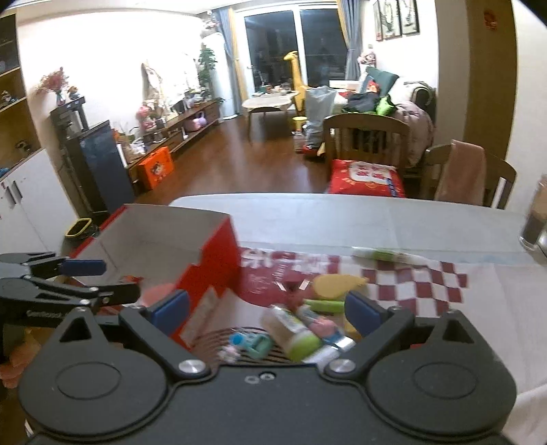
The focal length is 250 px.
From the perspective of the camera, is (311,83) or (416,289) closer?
(416,289)

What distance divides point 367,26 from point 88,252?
15.534 feet

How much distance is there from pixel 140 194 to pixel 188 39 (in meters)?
2.864

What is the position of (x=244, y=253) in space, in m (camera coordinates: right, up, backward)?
(-0.046, -0.036, -0.482)

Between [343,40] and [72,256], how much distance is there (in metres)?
4.818

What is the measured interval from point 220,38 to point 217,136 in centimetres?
203.1

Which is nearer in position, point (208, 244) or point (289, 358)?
point (289, 358)

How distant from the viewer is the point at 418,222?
1.583 ft

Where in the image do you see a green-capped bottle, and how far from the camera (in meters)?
(294,333), 0.294 meters

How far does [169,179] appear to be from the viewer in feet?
8.549

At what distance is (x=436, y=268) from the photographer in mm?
373

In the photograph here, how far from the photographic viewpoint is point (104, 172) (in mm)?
1883

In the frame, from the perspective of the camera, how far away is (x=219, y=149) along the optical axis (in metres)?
3.112

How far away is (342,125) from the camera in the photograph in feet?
3.777

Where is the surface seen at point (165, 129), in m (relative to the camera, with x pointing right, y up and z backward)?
(-1.271, 1.287, -2.771)

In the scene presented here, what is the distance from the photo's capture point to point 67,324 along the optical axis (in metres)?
0.064

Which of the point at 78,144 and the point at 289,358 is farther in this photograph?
the point at 78,144

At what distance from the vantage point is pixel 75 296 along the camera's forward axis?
0.137 meters
